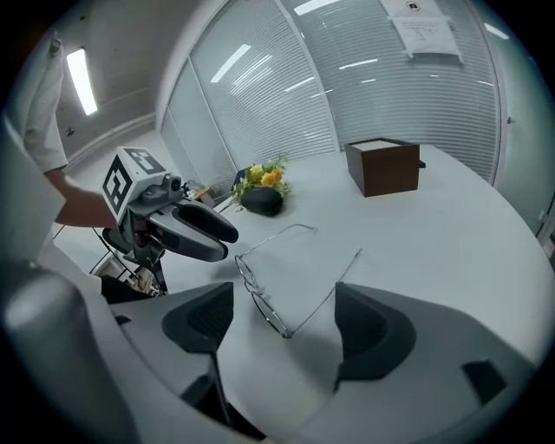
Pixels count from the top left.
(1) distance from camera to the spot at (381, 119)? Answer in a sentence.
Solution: I'd estimate 50.7 cm.
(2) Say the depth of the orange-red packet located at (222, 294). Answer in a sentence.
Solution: I can't spot any orange-red packet.
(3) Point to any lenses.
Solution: (260, 302)
